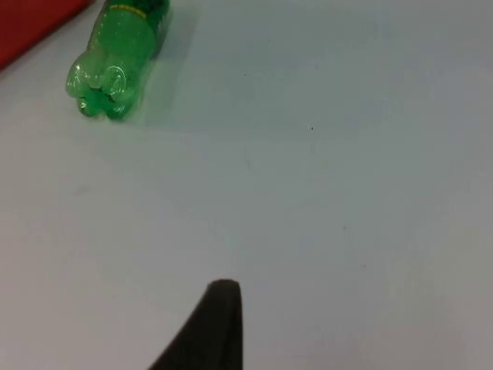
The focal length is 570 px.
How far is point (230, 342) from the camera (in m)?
0.09
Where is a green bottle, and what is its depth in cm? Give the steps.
Position in the image: (106, 76)
Opposite edges: (97, 19), (157, 49)
Apparent size = √((157 − 97)² + (49 − 19)²) = 67 px
True size ≈ 6.2 cm
Distance from the camera = focal length × true size / apparent size = 570 × 6.2 / 67 = 52.7 cm
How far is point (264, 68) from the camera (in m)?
0.58
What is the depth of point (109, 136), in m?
0.52
